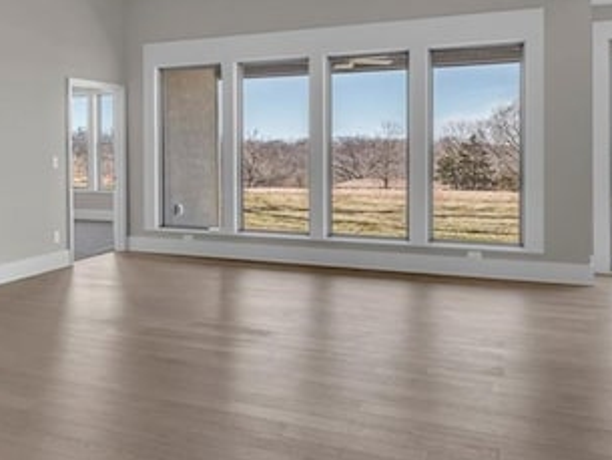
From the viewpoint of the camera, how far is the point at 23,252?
5.75m

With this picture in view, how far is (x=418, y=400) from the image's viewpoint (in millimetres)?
3198

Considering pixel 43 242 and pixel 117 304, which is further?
pixel 43 242

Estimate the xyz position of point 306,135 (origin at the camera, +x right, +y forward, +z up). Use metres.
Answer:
(-0.02, 6.66, 1.09)

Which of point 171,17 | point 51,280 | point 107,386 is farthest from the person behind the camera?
point 171,17

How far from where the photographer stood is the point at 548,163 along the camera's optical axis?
5900mm

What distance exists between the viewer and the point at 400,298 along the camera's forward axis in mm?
5251

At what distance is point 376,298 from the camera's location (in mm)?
5226

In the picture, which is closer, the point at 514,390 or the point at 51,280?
the point at 514,390

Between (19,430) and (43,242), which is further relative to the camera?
(43,242)

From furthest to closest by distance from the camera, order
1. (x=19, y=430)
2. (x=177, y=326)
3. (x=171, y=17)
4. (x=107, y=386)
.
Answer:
(x=171, y=17) → (x=177, y=326) → (x=107, y=386) → (x=19, y=430)

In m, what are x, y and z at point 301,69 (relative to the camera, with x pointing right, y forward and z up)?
(-0.06, 6.58, 1.85)

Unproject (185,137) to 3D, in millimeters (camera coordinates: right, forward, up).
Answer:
(-1518, 7140, 1163)

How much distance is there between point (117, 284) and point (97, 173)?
503 cm

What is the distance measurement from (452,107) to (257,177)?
2304mm

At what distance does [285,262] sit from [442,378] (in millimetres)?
3447

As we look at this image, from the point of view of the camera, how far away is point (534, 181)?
235 inches

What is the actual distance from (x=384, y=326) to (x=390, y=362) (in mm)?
716

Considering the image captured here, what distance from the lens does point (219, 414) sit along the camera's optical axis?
9.64 feet

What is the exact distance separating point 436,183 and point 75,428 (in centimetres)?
455

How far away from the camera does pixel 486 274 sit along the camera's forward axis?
619 centimetres

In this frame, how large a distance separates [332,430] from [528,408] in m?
1.01

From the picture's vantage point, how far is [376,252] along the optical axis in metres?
6.49
